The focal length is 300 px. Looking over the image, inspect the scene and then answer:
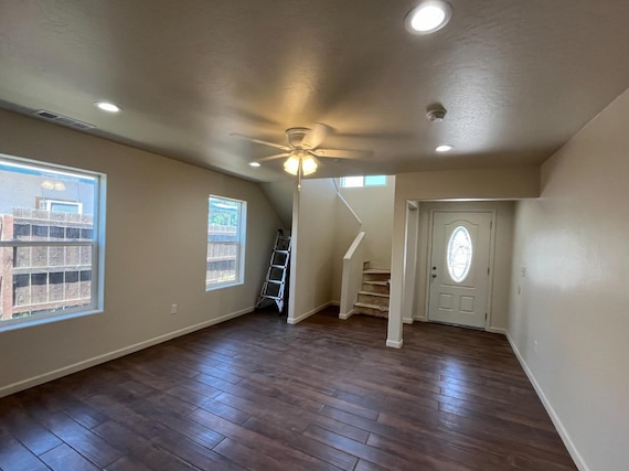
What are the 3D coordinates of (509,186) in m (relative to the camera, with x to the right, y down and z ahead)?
(2.22, -0.55, 3.43)

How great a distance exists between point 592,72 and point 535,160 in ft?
6.11

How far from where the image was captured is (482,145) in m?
2.74

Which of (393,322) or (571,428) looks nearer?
(571,428)

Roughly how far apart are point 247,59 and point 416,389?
3.08 meters

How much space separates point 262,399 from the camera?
2573 millimetres

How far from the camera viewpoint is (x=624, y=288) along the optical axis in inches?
63.9

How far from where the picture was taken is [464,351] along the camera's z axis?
3973 mm

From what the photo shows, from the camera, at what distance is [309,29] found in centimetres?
130

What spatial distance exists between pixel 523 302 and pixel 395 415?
2.40 meters

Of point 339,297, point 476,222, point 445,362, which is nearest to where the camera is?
point 445,362

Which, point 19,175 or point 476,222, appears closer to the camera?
point 19,175

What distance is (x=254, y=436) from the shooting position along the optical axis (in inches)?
82.3

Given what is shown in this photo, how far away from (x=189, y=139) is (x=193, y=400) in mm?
2433

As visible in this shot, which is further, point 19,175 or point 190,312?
point 190,312

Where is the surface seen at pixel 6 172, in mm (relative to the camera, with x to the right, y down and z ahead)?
(-2630, -534, 2509)

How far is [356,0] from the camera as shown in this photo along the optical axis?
44.8 inches

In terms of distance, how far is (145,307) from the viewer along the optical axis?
11.7 ft

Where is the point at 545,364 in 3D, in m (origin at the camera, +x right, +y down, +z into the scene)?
(2.14, 1.20, 2.74)

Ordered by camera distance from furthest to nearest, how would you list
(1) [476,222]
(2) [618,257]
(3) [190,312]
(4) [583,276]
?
1. (1) [476,222]
2. (3) [190,312]
3. (4) [583,276]
4. (2) [618,257]

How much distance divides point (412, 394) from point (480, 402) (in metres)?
0.61

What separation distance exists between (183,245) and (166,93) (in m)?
2.49

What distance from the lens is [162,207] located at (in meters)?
3.73
